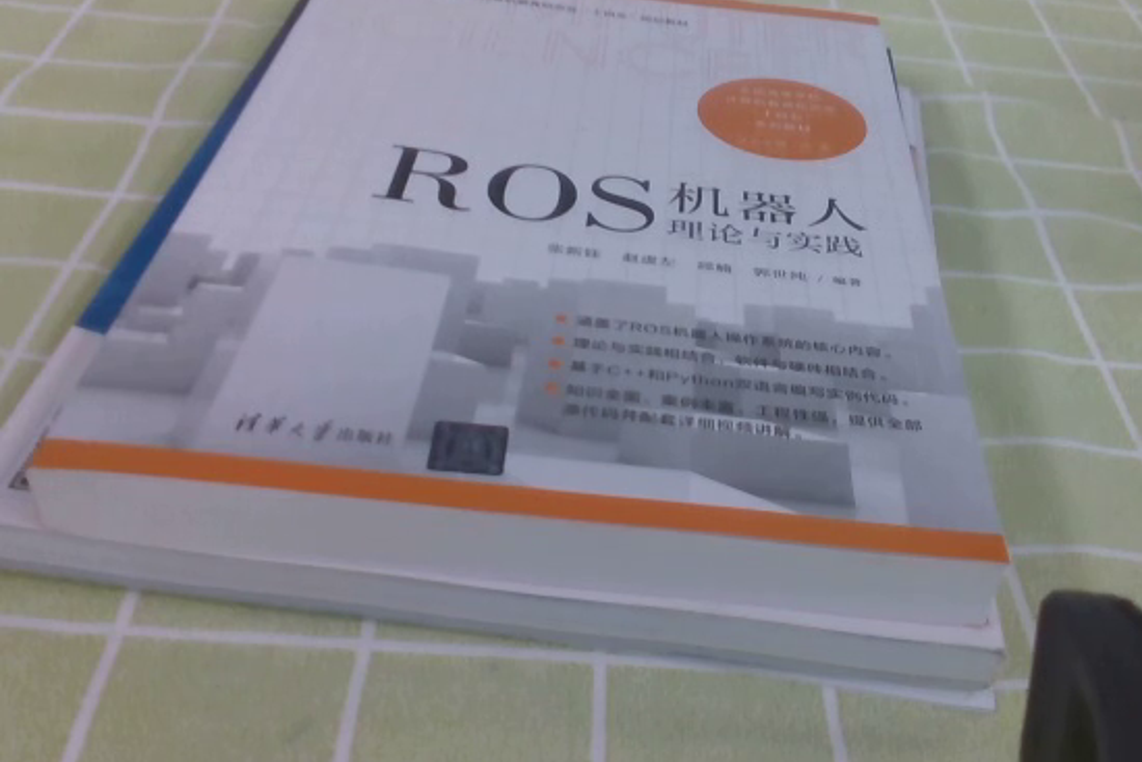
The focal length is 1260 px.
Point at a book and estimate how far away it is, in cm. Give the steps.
Pixel: (561, 320)
Edge pixels: (127, 251), (960, 363)
Apparent span = sqrt((960 - 127)^2 + (363 - 251)^2) = 840 px
Physical span ≈ 21.3 cm
Depth = focal length * physical span / apparent span = 1260 * 21.3 / 840 = 31.9 cm
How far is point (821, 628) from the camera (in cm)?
26.2
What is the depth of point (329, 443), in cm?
27.0
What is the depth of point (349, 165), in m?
0.354
